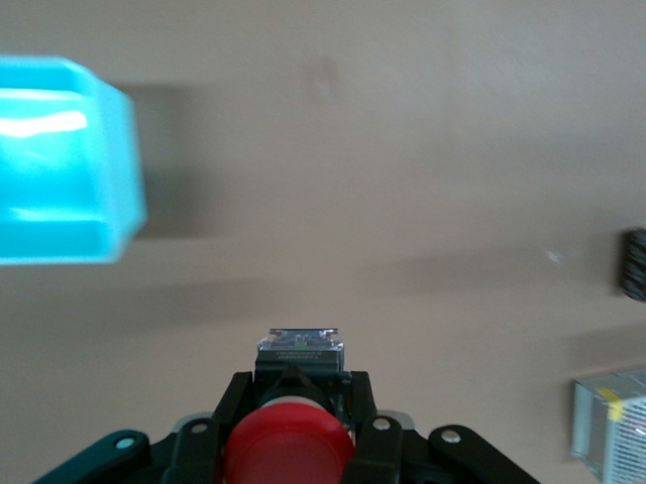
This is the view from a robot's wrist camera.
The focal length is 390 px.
- How far does the red button at pixel 290,444 lie from the point of view of this shot?
- 0.106 meters
- How far does the spot at 365,395 lie from the point of view of this shot?
- 0.138 meters
- How far does the spot at 300,430 lie from the point of view of this shot?
- 0.107 meters
- How far does the spot at 89,162 lie from the point of view of this shot?
- 0.276 meters
- How far does the spot at 425,43 lie from the point of view of this shot?
- 0.280 meters
- How far does the spot at 299,113 lie from the point of view of this shot?
- 0.284 meters
